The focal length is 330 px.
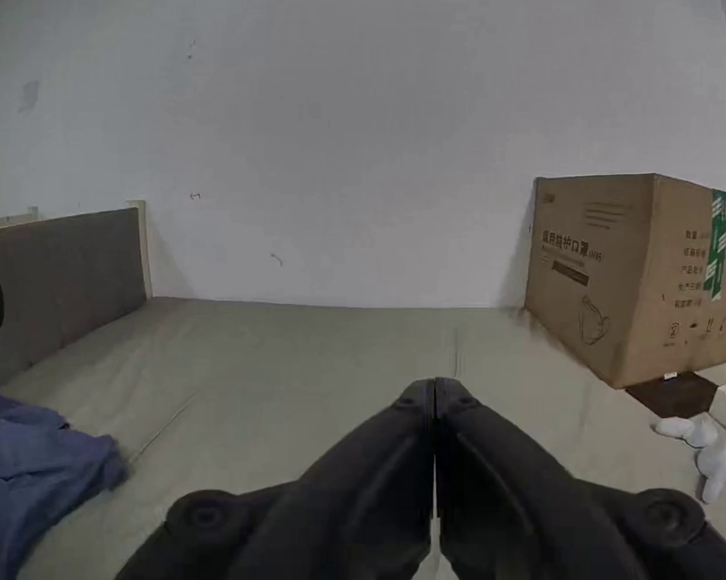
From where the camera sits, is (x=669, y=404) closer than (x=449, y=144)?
Yes

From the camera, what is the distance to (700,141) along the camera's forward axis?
77.8cm

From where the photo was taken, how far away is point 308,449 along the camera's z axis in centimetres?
50.7

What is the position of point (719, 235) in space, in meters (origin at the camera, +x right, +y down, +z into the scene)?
(0.829, -0.100, 0.444)

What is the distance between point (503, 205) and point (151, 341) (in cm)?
120.4

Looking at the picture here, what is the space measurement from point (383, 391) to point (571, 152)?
3.361ft

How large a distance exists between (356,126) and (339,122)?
6.0 cm

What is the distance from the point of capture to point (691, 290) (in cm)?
49.3

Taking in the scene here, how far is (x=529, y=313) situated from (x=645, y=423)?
2.152 ft

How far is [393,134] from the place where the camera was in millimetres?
1003

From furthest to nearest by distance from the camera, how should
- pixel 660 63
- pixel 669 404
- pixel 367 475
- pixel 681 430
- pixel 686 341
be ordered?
pixel 660 63 > pixel 686 341 > pixel 669 404 > pixel 681 430 > pixel 367 475

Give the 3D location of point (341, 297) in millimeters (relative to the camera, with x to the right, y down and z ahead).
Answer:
(-78, 27, 1181)

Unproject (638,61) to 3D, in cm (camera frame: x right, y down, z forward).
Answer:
(106.0, -90.2, 75.0)

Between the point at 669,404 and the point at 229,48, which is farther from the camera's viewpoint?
the point at 229,48

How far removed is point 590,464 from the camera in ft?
1.299

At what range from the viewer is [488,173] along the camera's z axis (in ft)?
3.314

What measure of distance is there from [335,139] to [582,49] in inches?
39.46

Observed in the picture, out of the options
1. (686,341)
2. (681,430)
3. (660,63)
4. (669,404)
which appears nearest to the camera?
(681,430)

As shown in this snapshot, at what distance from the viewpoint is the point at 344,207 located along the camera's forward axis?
108.9 centimetres

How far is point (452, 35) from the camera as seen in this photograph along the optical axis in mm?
869

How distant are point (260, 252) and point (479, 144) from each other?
0.856 meters

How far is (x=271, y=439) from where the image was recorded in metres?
0.527

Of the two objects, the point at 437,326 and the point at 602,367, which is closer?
the point at 602,367
